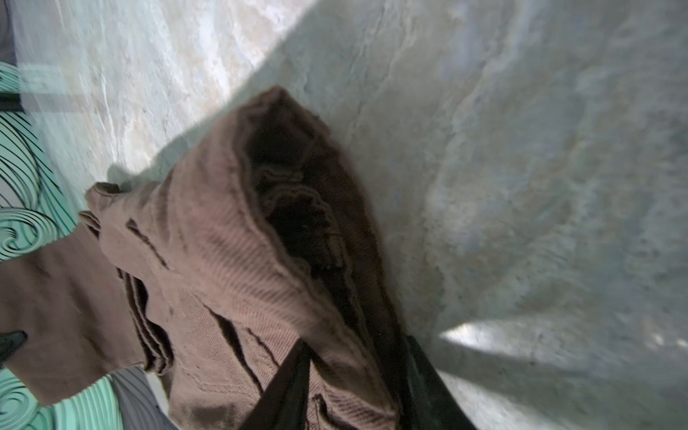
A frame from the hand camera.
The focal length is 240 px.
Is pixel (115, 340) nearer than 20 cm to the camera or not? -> Nope
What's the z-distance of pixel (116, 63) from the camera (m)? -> About 0.181 m
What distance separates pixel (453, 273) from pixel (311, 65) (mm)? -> About 84 mm
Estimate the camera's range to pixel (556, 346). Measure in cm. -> About 6.7 cm
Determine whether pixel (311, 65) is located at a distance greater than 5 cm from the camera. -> Yep
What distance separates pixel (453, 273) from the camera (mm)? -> About 78 mm
